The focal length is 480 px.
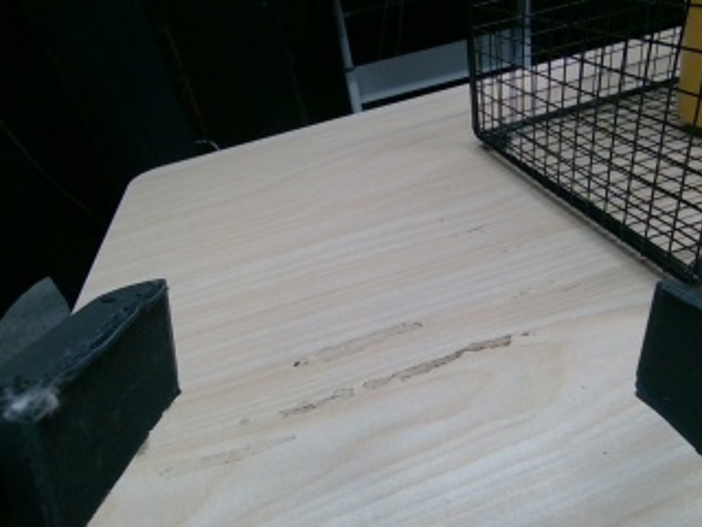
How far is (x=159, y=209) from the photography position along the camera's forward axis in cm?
38.1

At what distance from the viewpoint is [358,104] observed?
2084 mm

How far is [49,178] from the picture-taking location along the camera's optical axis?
1326 millimetres

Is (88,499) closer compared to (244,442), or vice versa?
(88,499)

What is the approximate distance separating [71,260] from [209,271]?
138.7 cm

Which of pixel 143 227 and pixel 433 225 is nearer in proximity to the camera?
pixel 433 225

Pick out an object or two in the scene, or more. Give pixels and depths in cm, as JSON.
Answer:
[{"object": "basket", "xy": [602, 209], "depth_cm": 23.9}]

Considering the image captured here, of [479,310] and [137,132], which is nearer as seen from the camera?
[479,310]

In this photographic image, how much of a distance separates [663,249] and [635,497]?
0.379ft

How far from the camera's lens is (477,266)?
236 millimetres

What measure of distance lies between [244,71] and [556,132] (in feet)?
5.939

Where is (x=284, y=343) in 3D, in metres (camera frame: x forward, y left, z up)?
(0.219, 0.030, -0.037)

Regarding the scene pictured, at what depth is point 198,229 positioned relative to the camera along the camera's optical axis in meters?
0.337

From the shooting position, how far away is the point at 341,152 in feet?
1.308

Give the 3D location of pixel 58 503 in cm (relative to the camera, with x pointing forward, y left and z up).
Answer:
(5.8, 3.5, -2.9)

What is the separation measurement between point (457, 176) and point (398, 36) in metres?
2.013

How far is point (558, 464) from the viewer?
14.5 centimetres

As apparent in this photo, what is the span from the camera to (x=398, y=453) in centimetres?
16.0
